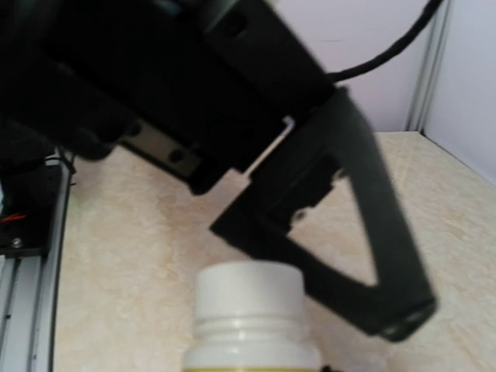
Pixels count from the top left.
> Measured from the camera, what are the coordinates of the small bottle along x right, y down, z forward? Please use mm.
(1, 29, 80)
